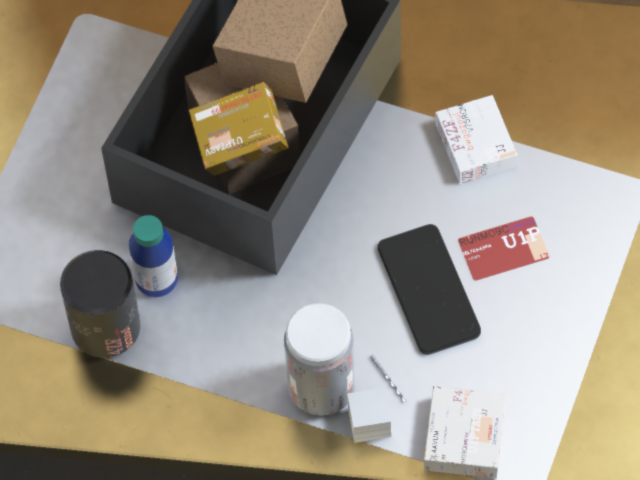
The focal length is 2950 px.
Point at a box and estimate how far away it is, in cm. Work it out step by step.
Location: (238, 129)
Endpoints: (198, 143), (278, 114)
Apparent span = √((278 - 198)² + (143 - 114)²) = 85 px
Real span ≈ 8.9 cm
Depth = focal length × real span / apparent span = 2950 × 8.9 / 85 = 308.9 cm
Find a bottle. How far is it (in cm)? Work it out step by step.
Location: (152, 257)
Endpoints: (131, 259), (173, 252)
Apparent span = √((173 - 131)² + (259 - 252)²) = 43 px
Real span ≈ 4.5 cm
Depth = focal length × real span / apparent span = 2950 × 4.5 / 43 = 308.7 cm
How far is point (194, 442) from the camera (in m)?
3.038
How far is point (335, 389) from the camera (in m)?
2.993
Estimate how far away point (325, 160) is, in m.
3.120
